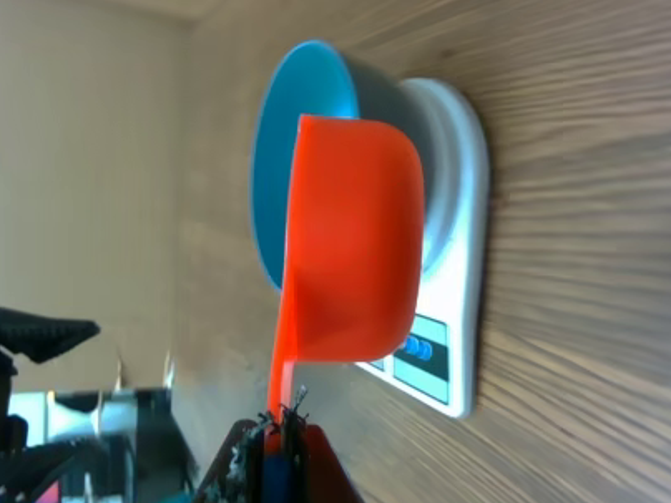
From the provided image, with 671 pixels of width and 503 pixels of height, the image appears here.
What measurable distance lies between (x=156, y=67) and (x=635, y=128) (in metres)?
0.952

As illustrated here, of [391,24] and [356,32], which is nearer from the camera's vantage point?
[391,24]

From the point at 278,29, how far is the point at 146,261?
610 mm

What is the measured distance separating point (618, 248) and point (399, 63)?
23.8cm

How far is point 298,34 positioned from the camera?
615 millimetres

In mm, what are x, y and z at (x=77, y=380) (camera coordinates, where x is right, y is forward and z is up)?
(-519, 1039, -260)

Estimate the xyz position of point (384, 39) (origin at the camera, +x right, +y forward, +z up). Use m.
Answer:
(0.040, 0.458, 0.179)

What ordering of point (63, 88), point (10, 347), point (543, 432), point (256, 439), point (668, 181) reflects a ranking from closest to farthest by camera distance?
point (256, 439) → point (668, 181) → point (543, 432) → point (10, 347) → point (63, 88)

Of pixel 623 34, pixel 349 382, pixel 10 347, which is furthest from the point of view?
pixel 349 382

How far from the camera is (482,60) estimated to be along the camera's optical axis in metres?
0.356

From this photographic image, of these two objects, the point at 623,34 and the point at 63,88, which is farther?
the point at 63,88

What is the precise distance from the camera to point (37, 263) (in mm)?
978

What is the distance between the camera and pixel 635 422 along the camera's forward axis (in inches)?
10.28

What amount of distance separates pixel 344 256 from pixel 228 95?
79.1 cm

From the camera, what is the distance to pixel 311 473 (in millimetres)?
72

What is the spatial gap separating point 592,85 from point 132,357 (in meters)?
1.034

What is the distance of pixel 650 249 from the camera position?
258 mm

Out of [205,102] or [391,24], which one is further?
[205,102]

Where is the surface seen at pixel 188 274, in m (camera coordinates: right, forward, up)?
(-0.289, 1.037, -0.046)

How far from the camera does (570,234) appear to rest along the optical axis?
295 millimetres

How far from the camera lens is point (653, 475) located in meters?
0.254

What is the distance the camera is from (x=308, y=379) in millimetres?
566

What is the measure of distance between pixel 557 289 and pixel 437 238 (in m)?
0.075
